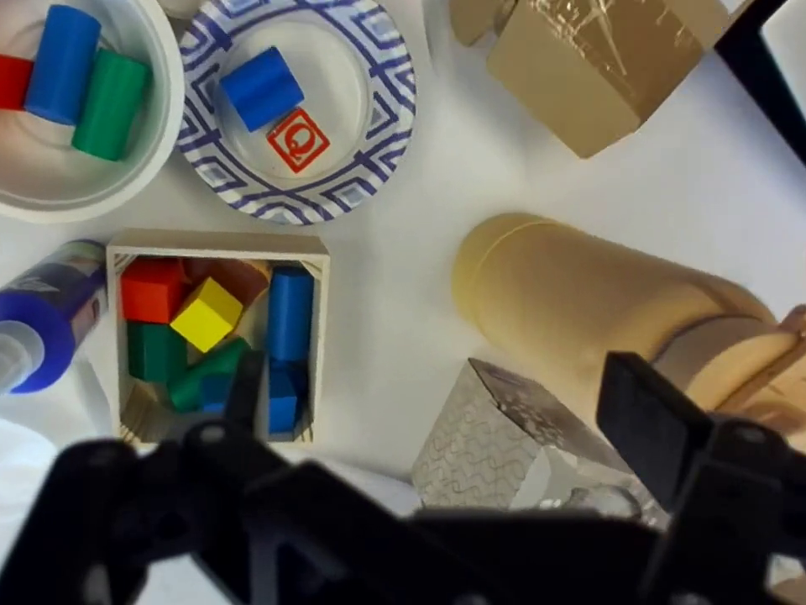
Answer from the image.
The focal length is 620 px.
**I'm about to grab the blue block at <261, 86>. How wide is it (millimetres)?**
approx. 40 millimetres

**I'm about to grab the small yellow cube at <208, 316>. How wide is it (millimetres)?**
approx. 34 millimetres

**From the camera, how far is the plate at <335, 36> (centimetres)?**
approx. 39.4 centimetres

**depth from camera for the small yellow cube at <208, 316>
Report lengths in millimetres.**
approx. 386 millimetres

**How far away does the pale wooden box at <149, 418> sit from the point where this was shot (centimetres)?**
approx. 41.0 centimetres

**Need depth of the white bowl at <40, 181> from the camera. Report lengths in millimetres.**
approx. 375 millimetres

